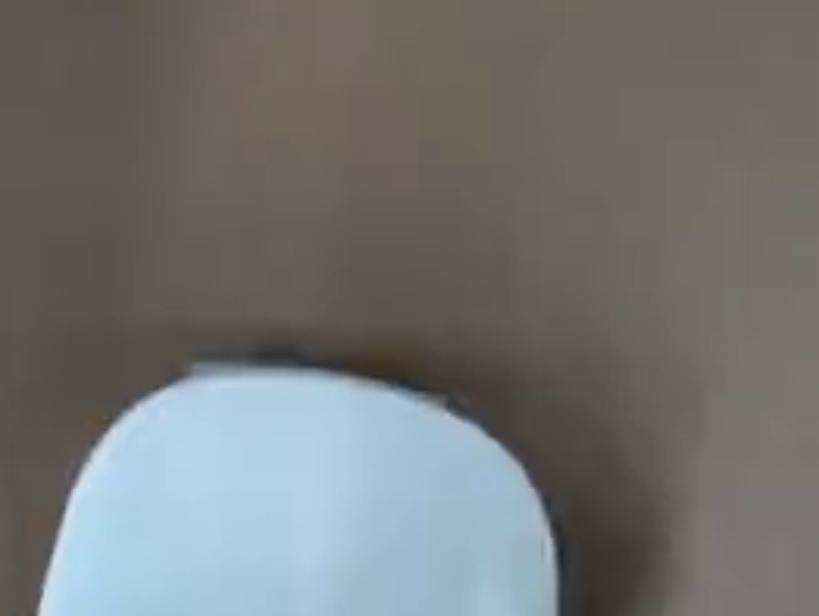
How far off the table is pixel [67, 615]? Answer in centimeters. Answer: about 1.6 centimeters
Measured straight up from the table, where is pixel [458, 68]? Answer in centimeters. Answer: about 0.0 centimeters
